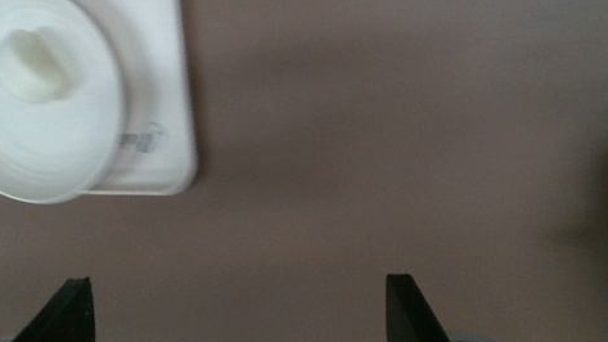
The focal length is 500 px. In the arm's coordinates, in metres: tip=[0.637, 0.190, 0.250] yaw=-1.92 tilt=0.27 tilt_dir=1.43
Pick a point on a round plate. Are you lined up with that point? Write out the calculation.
Round plate: at (43, 153)
Going straight down, the gripper lands at: (337, 127)
Error right in the image ≈ -0.274 m
Error up in the image ≈ -0.035 m
Image right, in the arm's axes = (cos(yaw), sin(yaw)) = (cos(-1.92), sin(-1.92)) = (-0.342, -0.940)
Image up, in the arm's axes = (-sin(yaw), cos(yaw)) = (0.940, -0.342)
Move = error right × image right + error up × image up = -0.274 × (-0.342, -0.940) + (-0.035) × (0.940, -0.342) = (0.061, 0.270) m
Target = tip + move = (0.637, 0.190) + (0.061, 0.270) = (0.698, 0.460) m
Length of the move = √(0.061² + 0.270²) = 0.277 m
Lined up (within 0.02 m)? 0.277 ≥ 0.02, so no
